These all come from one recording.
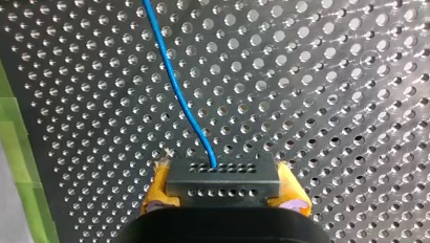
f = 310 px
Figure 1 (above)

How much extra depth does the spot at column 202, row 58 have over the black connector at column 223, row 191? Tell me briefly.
Around 0.173 m, I think.
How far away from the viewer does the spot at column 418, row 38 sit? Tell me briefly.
That's 0.248 m.
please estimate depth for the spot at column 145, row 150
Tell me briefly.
Roughly 0.337 m from the viewpoint.
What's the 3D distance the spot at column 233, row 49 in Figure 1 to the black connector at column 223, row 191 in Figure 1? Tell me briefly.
I'd say 0.186 m.
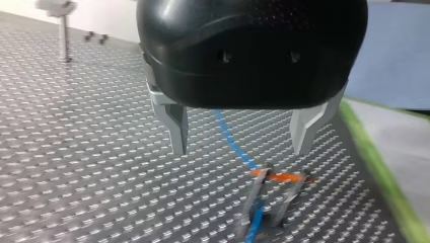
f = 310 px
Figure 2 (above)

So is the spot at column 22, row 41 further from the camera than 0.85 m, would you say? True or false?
False
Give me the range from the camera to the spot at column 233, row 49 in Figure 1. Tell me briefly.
Roughly 0.284 m.
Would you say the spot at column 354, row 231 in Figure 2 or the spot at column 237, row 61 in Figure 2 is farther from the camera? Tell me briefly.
The farther one is the spot at column 354, row 231 in Figure 2.
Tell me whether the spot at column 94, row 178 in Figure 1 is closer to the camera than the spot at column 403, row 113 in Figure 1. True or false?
False
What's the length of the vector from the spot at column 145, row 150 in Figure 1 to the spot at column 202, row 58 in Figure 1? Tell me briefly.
Roughly 0.118 m in a straight line.
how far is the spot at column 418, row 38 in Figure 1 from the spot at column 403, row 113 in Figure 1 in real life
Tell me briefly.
That's roughly 0.062 m.
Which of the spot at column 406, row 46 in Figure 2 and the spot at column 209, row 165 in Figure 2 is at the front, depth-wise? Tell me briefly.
The closer one is the spot at column 209, row 165 in Figure 2.
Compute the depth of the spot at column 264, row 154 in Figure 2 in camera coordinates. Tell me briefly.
0.479 m, roughly.
